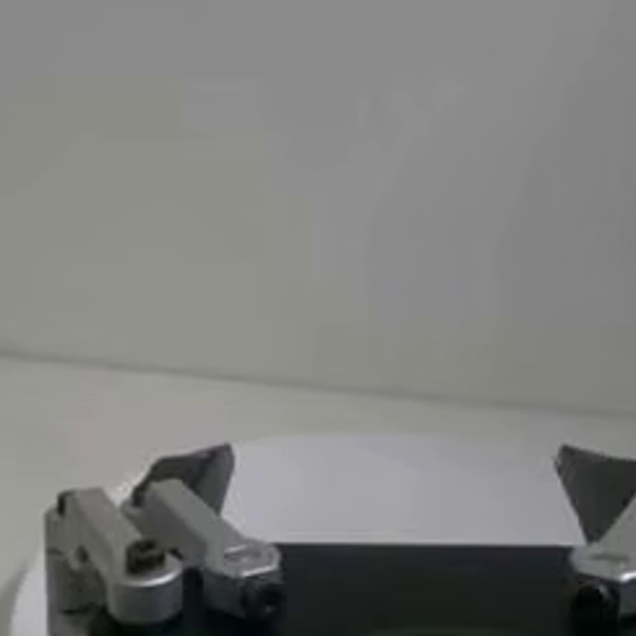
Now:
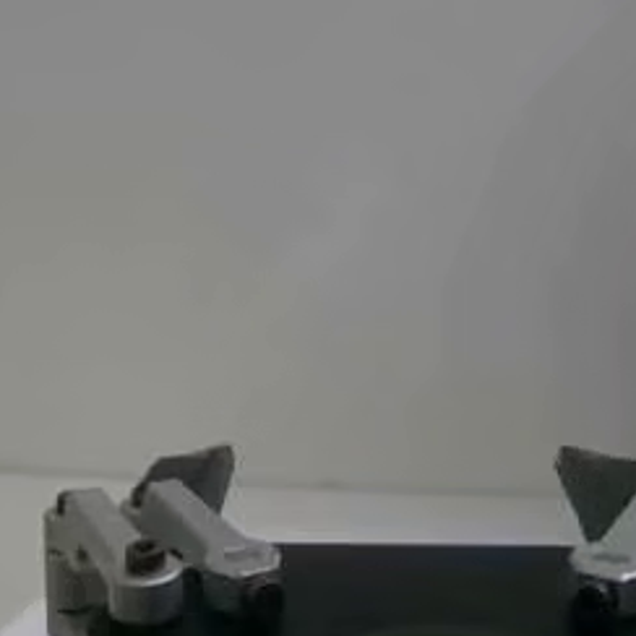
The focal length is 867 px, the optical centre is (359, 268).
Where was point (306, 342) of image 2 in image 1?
[373, 250]
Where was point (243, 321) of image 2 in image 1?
[311, 226]
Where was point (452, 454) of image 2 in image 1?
[515, 370]
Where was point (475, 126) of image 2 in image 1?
[561, 32]
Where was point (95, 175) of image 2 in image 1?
[166, 71]
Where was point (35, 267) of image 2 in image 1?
[105, 162]
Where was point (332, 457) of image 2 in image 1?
[394, 366]
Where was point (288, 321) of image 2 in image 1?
[356, 228]
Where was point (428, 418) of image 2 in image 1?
[494, 332]
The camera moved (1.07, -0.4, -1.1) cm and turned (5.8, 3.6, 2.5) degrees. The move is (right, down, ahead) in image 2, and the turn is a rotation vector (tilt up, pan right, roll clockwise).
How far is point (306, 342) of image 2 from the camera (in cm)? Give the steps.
Same point in image 1: (373, 250)
Lens distortion: small
With the camera's turn undone = (373, 250) rotated by (-5.8, -3.6, -2.5) degrees = (320, 339)
Shift in x = 320 - 306 = 14 px
Pixels from centre = 320 - 359 = -39 px
Depth = (focal length × move right - pixels from centre × move ahead) / shift = (867 × 1.07 - (-39) × (-1.1)) / 14 = (927.69 - 42.9) / 14 = 884.79 / 14 = 63.2 cm
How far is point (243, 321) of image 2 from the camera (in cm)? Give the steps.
Same point in image 1: (311, 226)
Lens distortion: small
With the camera's turn undone = (311, 226) rotated by (-5.8, -3.6, -2.5) degrees = (256, 317)
Shift in x = 256 - 243 = 13 px
Pixels from centre = 256 - 359 = -103 px
Depth = (focal length × move right - pixels from centre × move ahead) / shift = (867 × 1.07 - (-103) × (-1.1)) / 13 = (927.69 - 113.3) / 13 = 814.39 / 13 = 62.6 cm
